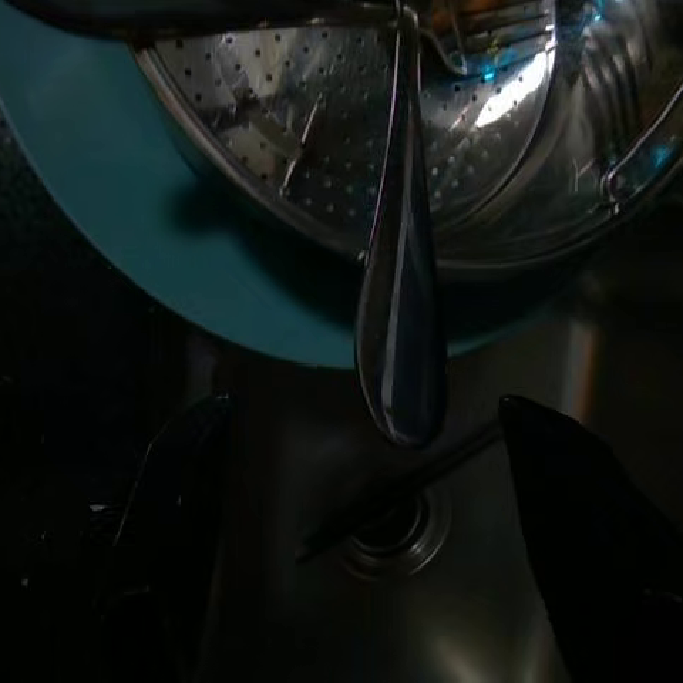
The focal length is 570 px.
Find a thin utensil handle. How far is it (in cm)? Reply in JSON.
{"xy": [400, 349], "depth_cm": 10.9}
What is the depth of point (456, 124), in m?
0.186
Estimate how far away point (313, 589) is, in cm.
41.6
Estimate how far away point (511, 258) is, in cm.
12.8
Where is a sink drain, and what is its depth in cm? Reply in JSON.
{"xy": [400, 541], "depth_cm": 43.2}
